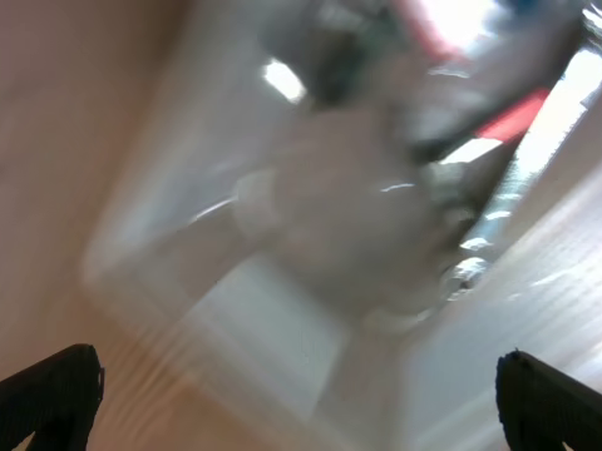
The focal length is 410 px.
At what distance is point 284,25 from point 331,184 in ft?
0.33

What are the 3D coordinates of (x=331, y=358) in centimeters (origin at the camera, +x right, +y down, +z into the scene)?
(2.3, 9.9, 30.0)

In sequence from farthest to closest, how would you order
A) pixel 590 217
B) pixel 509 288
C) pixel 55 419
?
pixel 509 288 → pixel 590 217 → pixel 55 419

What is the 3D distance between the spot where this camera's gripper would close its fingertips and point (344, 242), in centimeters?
17.9

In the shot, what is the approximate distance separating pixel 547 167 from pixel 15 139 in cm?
38.6

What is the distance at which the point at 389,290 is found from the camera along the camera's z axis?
270 mm

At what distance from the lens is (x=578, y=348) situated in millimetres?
246

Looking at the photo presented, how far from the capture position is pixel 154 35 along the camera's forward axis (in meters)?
0.27

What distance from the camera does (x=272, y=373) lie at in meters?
0.32

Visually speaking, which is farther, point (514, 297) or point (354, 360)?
point (354, 360)

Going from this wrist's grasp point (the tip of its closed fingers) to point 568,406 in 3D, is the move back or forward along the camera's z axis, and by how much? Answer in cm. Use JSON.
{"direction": "back", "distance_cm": 2.5}

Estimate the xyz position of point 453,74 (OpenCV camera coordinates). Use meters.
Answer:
(0.083, -0.082, 0.221)

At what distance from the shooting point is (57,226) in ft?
1.13

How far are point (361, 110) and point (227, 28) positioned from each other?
9.9 centimetres

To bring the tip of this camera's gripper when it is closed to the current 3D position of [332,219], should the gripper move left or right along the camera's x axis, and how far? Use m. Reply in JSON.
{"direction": "right", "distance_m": 0.022}

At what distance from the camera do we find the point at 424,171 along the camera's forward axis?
241 mm

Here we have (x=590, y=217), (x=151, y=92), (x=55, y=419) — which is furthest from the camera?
(x=151, y=92)

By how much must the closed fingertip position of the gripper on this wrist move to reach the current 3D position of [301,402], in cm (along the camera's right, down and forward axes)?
(0.2, 10.6, 22.5)

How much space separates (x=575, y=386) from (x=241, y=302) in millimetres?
256

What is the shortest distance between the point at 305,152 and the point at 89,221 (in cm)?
19.4

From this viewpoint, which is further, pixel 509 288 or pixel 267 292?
pixel 267 292

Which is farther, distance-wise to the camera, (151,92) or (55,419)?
(151,92)

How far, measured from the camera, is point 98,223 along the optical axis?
32.9 centimetres

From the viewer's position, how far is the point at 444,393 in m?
0.28

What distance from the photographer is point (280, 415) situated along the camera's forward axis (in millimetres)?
330

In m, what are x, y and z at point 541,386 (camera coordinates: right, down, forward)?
(0.046, 0.031, 0.078)

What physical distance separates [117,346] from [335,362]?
201 millimetres
